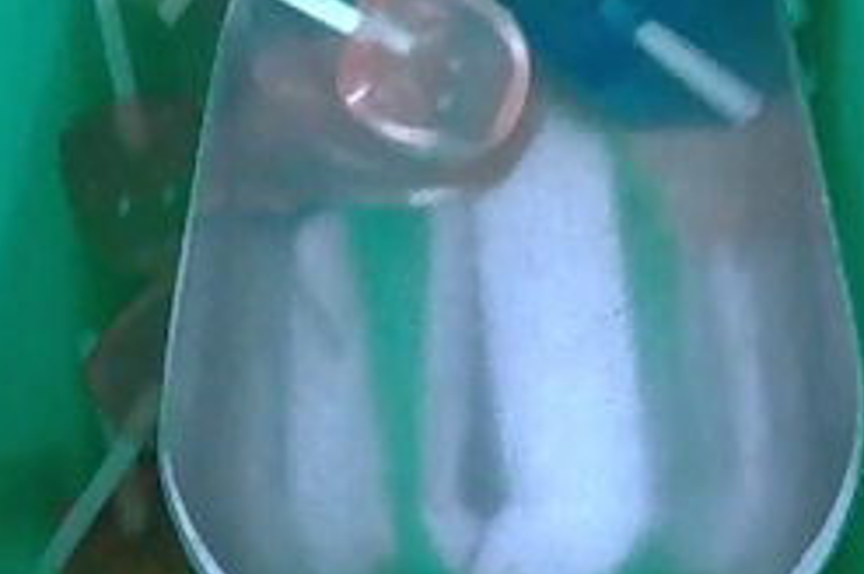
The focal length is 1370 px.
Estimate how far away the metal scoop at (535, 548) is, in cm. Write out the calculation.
True size ≈ 5.2 cm
Opposite edges: (195, 555), (835, 542)
Size in the image = √((835 - 195)² + (555 - 542)²) = 640 px
Distance = focal length · true size / size in the image = 1370 · 5.2 / 640 = 11.1 cm
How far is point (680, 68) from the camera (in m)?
0.135
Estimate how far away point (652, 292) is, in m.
0.126
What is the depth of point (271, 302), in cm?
12.7
